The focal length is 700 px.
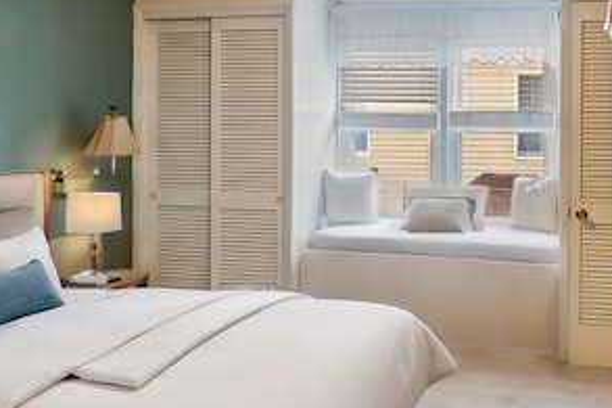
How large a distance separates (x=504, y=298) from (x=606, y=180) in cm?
98

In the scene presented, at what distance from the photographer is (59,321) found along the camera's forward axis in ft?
10.1

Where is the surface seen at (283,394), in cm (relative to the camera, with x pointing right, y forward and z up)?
(-6, 238, -60)

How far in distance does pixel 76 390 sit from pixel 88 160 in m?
2.48

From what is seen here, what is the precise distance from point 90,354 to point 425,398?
1829 mm

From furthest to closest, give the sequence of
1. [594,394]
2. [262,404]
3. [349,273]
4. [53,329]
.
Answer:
[349,273] → [594,394] → [53,329] → [262,404]

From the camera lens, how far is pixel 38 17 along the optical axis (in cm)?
418

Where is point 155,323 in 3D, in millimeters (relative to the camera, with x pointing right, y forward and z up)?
(-584, 3066, -469)

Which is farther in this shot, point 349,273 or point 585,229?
point 349,273

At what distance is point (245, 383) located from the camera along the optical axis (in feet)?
8.04

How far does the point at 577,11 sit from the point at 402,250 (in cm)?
190

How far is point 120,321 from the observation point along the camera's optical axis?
306 centimetres

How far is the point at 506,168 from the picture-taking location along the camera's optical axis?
196 inches

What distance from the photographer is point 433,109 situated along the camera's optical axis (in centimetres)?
509

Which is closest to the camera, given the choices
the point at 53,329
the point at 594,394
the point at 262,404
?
the point at 262,404

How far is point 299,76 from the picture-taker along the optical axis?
4.78m

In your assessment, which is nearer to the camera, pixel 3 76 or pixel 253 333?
pixel 253 333

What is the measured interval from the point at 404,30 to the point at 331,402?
3311 mm

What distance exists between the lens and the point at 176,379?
251cm

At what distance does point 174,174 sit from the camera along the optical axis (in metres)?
5.16

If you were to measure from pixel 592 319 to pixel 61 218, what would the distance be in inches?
127

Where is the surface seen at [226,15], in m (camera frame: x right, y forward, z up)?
(-0.53, 4.84, 1.29)

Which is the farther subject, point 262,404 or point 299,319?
point 299,319
